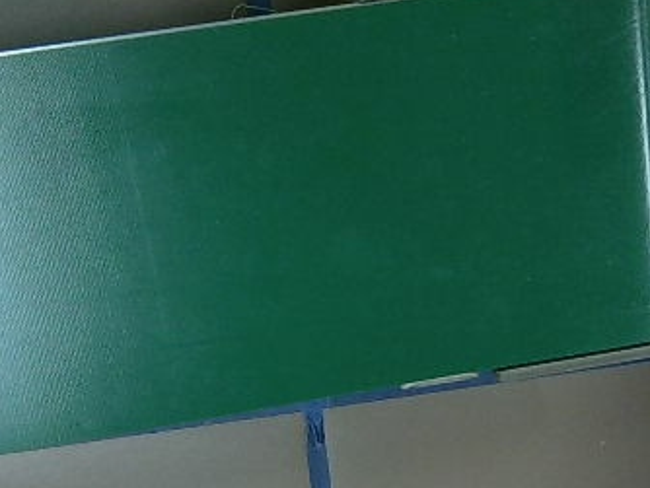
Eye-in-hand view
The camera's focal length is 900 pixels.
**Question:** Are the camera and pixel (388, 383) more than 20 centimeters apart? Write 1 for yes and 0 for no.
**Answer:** 1

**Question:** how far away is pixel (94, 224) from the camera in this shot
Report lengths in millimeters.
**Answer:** Its depth is about 344 millimeters.

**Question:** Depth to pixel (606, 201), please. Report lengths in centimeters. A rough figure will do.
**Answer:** Somewhere near 34 centimeters.

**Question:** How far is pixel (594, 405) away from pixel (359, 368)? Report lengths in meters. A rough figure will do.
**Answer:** 0.15 meters

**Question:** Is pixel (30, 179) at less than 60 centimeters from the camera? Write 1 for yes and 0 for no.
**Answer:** 1

